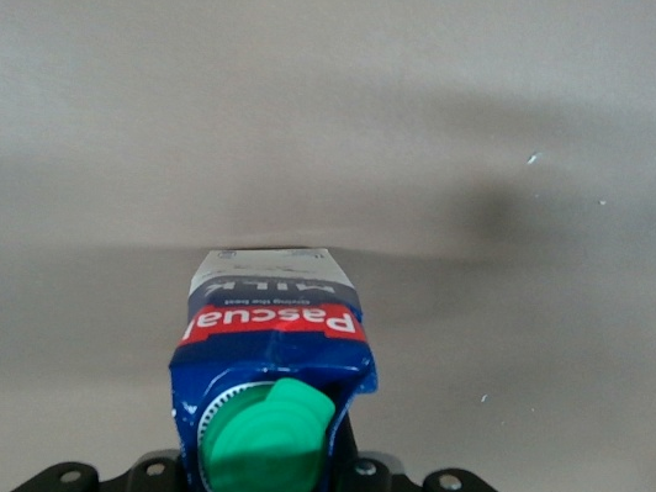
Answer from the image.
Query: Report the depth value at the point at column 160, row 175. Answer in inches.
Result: About 11.5 in.
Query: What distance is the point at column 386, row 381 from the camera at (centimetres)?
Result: 34.8 cm.
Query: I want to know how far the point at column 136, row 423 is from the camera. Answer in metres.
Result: 0.323 m from the camera.
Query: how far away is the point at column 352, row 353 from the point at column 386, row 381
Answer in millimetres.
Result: Estimated: 240 mm.
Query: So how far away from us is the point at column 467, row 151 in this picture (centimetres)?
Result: It's 32.7 cm away.
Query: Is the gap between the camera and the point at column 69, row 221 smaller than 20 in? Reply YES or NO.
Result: YES.
